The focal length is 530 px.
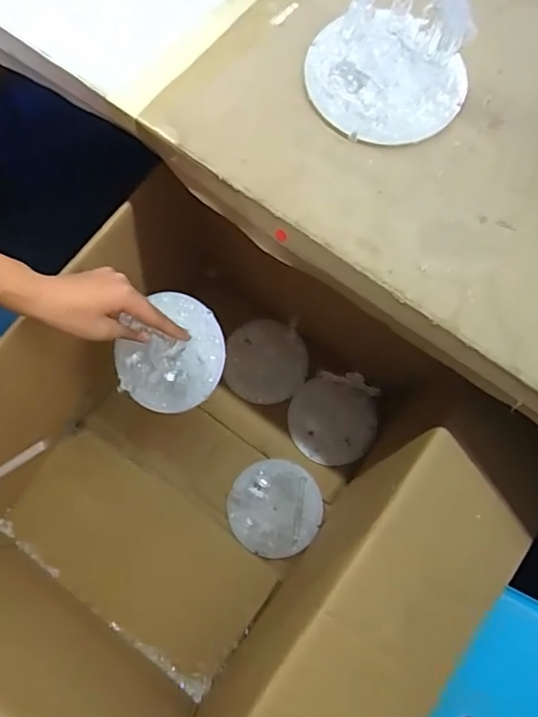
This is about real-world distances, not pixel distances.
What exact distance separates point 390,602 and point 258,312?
464 mm

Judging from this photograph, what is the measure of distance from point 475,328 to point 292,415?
0.42 meters

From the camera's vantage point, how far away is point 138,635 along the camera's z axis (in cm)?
70.1

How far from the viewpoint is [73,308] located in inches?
17.18

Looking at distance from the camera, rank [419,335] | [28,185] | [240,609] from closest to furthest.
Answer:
1. [419,335]
2. [240,609]
3. [28,185]

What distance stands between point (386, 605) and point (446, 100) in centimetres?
42.5

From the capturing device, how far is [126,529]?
0.74 metres

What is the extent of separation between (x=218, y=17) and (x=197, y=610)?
0.68 meters

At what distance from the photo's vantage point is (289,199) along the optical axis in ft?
1.32

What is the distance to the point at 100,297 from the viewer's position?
444mm

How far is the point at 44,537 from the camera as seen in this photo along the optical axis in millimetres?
734

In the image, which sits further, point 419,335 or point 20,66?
point 20,66

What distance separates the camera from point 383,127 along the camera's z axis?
41.4 cm

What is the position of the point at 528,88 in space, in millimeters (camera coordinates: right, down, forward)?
(210, -218, 429)

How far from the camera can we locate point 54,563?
72.5 cm

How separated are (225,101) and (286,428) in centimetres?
46.1

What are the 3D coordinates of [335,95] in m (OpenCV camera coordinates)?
(0.052, -0.208, 0.419)

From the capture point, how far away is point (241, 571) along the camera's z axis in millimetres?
724

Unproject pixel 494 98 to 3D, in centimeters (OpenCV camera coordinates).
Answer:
(18.1, -20.8, 42.5)

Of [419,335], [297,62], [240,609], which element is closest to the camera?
[419,335]

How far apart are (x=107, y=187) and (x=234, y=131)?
44.8 cm

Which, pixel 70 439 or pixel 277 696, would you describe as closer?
pixel 277 696
